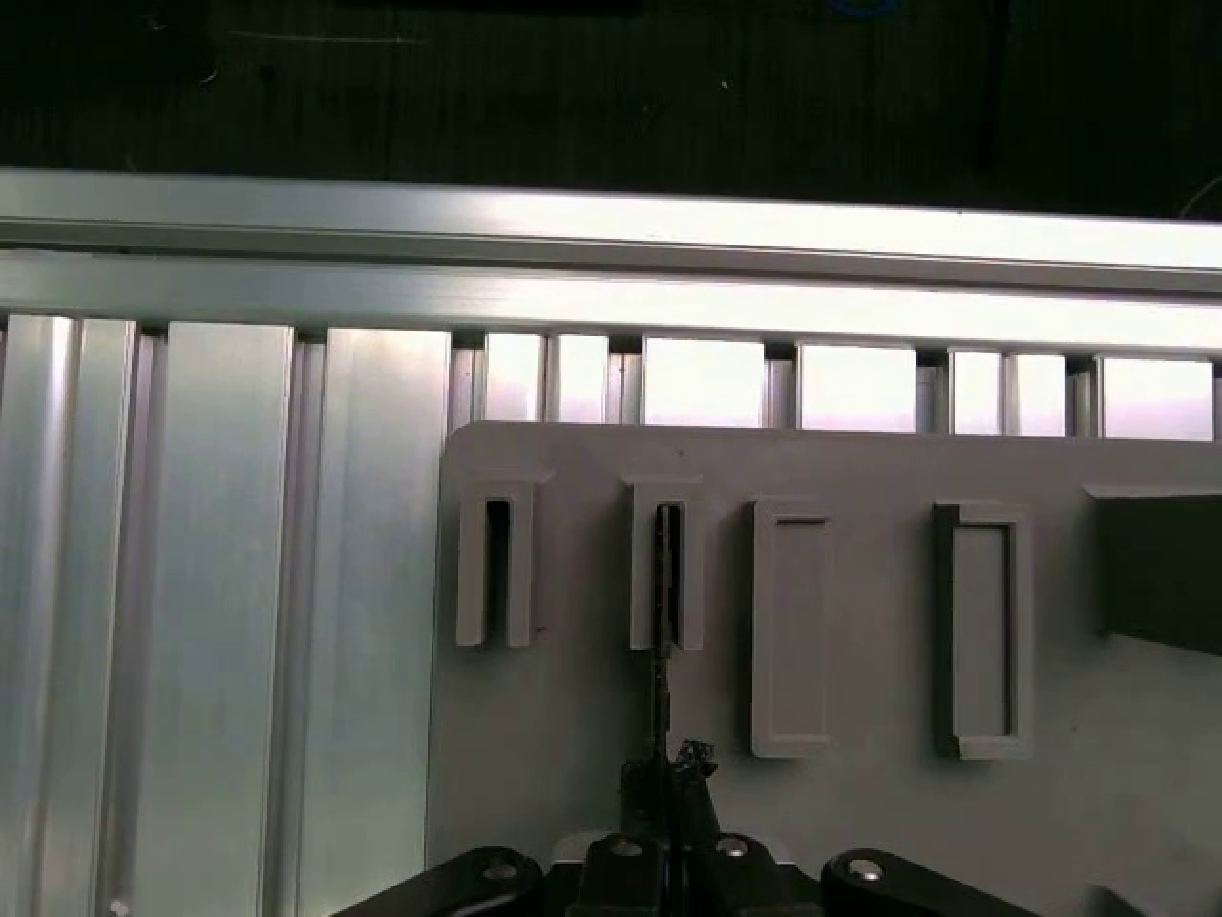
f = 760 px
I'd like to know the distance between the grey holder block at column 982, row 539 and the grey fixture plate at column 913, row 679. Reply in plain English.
0.037 meters or so.
